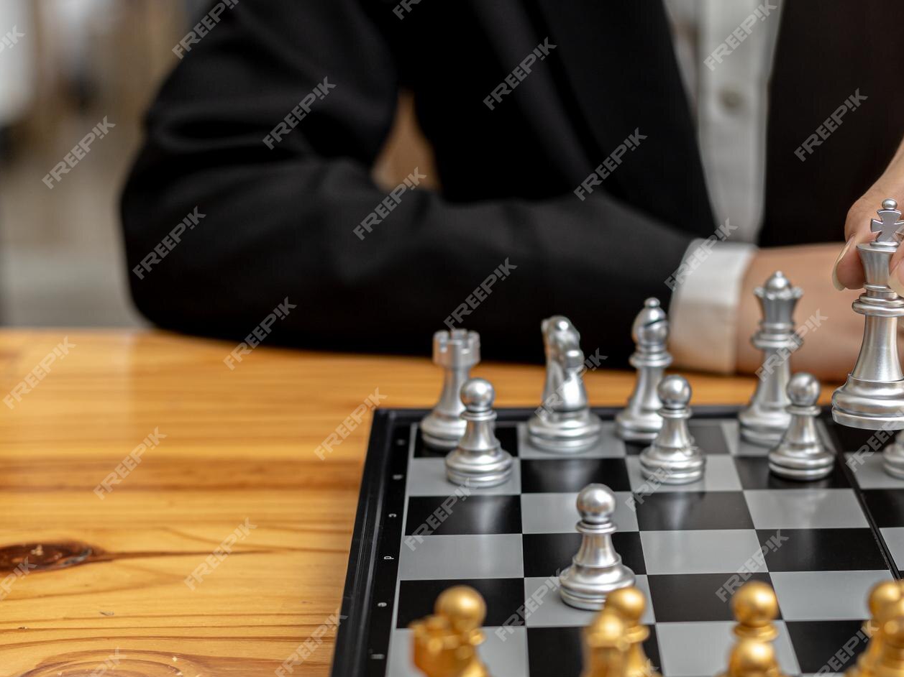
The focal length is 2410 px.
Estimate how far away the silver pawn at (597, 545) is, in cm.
64.2
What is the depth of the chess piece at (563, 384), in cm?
76.7
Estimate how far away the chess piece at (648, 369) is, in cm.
78.0
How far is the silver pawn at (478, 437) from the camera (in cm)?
73.1
